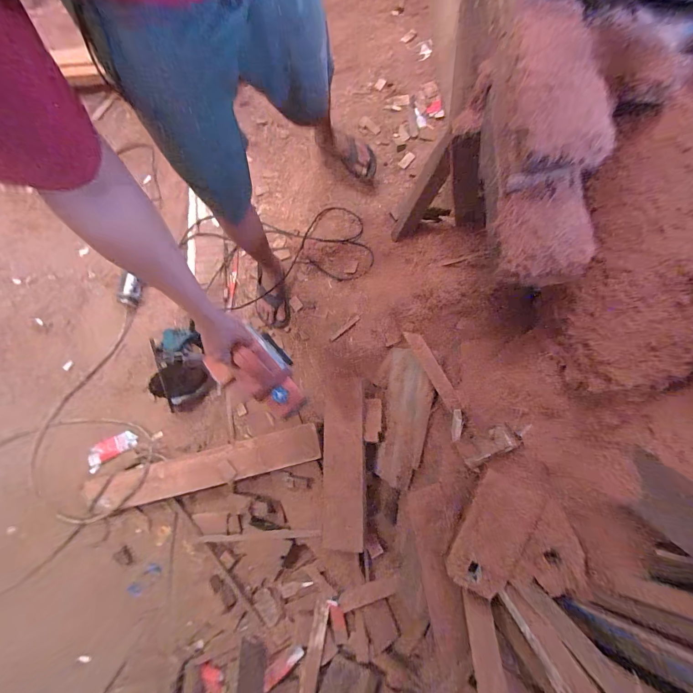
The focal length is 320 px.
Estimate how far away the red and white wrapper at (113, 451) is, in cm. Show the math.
Opposite edges: (88, 468), (138, 436)
Real size ≈ 19.8 cm
Size in pixels = √((138 − 88)² + (468 − 436)²) = 59 px
Distance = focal length × real size / size in pixels = 320 × 19.8 / 59 = 107.4 cm
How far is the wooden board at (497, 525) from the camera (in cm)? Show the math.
Opposite edges: (528, 457), (468, 589)
Real size ≈ 35.9 cm
Size in pixels = √((528 − 468)² + (589 − 457)²) = 145 px
Distance = focal length × real size / size in pixels = 320 × 35.9 / 145 = 79.2 cm
